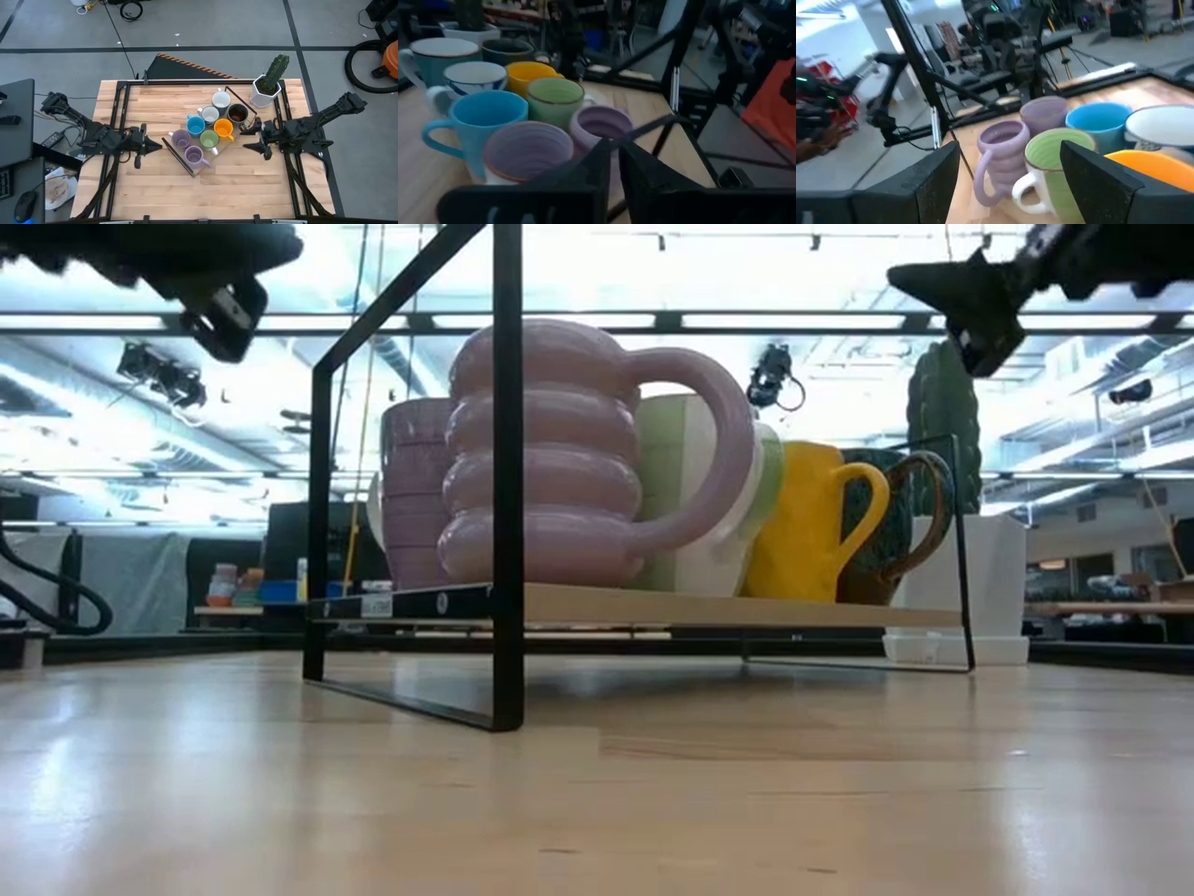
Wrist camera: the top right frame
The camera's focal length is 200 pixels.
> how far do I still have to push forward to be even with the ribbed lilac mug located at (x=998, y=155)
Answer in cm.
Roughly 16.5cm.
